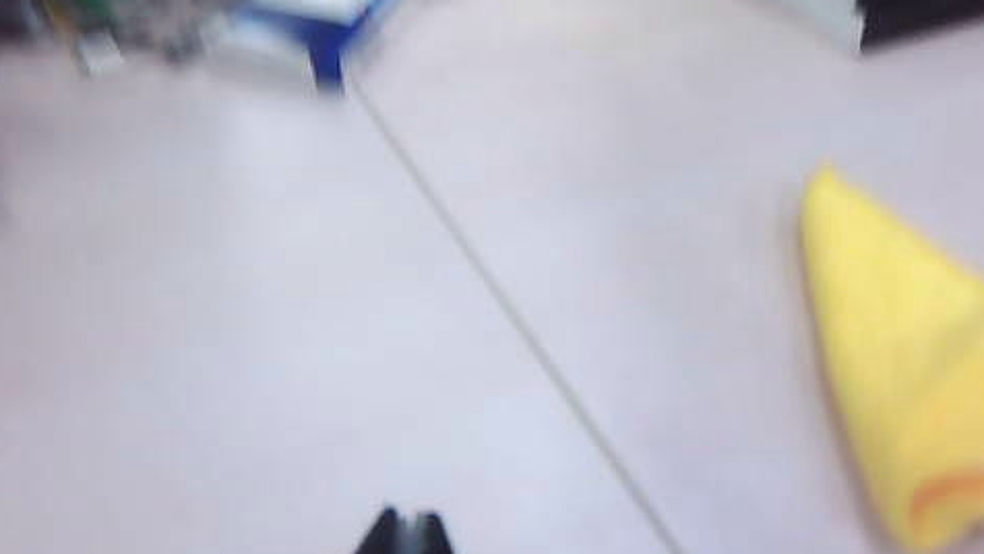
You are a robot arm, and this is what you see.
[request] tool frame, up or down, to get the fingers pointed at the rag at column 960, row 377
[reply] Down
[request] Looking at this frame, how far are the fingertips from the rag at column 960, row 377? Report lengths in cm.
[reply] About 34.4 centimeters
